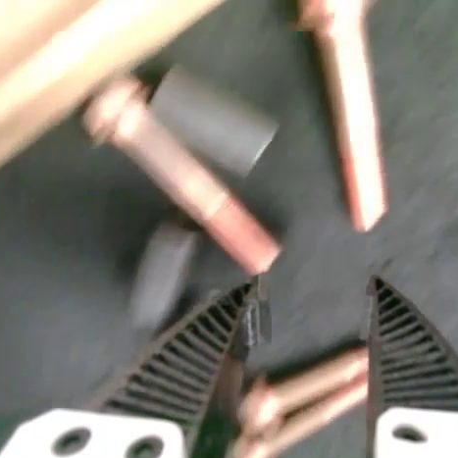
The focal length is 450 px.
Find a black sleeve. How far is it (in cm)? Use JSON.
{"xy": [213, 123], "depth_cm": 12.7}
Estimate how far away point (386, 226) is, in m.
0.146
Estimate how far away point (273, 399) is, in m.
0.162
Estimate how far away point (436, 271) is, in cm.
15.2
